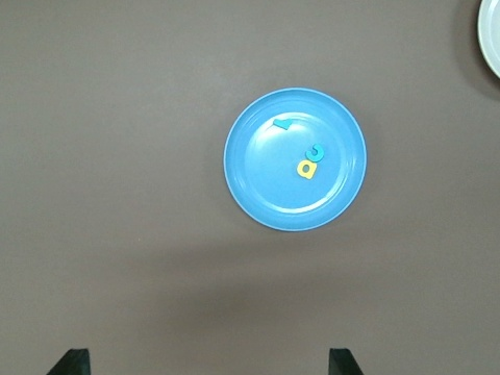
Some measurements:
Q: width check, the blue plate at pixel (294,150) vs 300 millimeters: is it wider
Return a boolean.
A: false
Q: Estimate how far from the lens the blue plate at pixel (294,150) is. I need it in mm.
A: 573 millimeters
